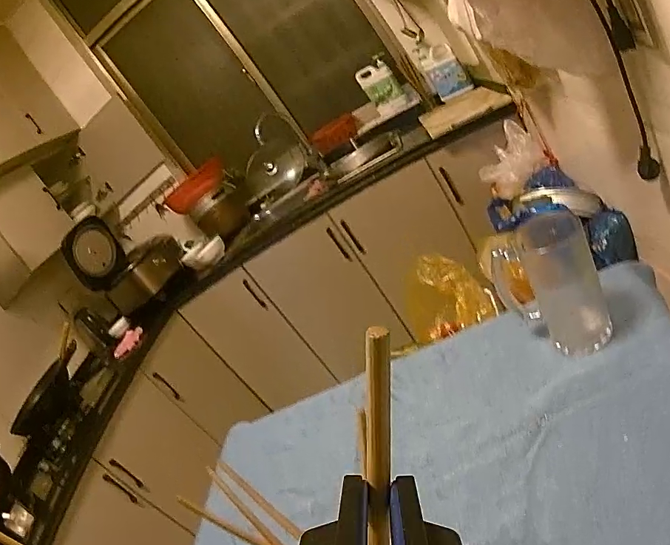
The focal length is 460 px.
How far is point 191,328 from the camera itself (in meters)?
1.733

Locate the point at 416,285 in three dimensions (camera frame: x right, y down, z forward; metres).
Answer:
(0.154, 0.022, 0.857)

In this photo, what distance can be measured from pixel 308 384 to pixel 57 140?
160.9 cm

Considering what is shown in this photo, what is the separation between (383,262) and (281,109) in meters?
0.883

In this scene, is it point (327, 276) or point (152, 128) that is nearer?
point (327, 276)

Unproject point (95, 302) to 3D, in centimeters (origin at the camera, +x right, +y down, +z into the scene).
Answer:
(-109.2, 8.8, 187.5)

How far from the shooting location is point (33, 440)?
1213 mm

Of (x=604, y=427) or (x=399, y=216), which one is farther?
(x=399, y=216)

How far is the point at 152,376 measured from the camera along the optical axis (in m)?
1.428

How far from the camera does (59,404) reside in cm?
124.7

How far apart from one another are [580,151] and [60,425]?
5.460 ft

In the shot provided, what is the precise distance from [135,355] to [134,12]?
61.42 inches

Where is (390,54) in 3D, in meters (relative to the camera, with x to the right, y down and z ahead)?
(0.212, -0.939, 1.765)

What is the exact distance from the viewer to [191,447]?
1409 millimetres

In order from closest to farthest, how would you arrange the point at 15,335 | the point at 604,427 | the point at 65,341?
the point at 604,427 < the point at 65,341 < the point at 15,335

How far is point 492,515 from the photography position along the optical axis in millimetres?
362

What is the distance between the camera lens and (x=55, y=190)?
1798 millimetres

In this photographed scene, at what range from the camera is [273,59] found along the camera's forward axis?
1.845 meters

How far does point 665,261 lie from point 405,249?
0.938m

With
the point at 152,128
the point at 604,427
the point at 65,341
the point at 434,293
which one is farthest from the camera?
the point at 152,128

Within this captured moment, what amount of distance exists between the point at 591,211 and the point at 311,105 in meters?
1.390

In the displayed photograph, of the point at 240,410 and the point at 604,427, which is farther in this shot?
the point at 240,410

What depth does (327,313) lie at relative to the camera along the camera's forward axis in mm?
1678
